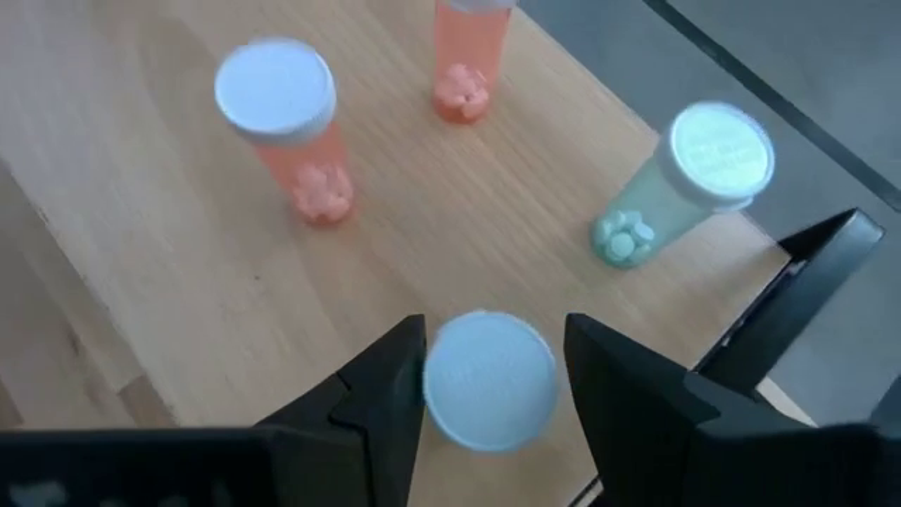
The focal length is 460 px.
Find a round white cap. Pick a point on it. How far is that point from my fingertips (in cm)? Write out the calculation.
Where the fingertips would meet: at (503, 330), depth ≈ 10.9 cm
Round white cap: at (276, 99), depth ≈ 10.3 cm
Ahead = object depth - fingertip depth = 10.3 - 10.9 = -0.6 cm
Right of the fingertips ≈ -5.2 cm
Down from the fingertips ≈ -5.3 cm
Distance = √(ahead² + right² + down²) = √((-0.6)² + (-5.2)² + (-5.3)²) = 7.4 cm
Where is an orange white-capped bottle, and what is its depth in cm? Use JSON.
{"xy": [458, 28], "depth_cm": 13.6}
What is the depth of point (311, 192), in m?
0.14
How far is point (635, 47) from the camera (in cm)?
147.5
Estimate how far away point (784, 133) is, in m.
1.41
